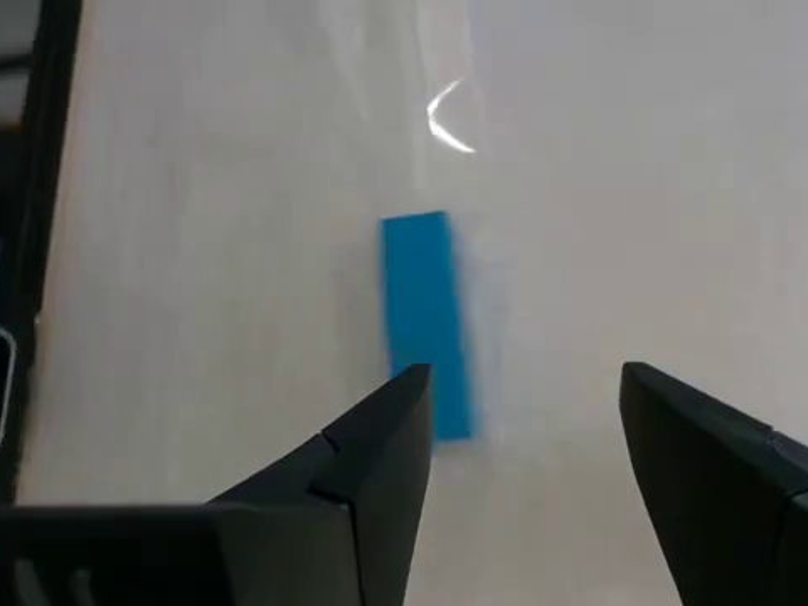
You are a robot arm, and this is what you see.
distance gripper fingertips→the blue block @ column 421, row 303? Round it. 7 cm
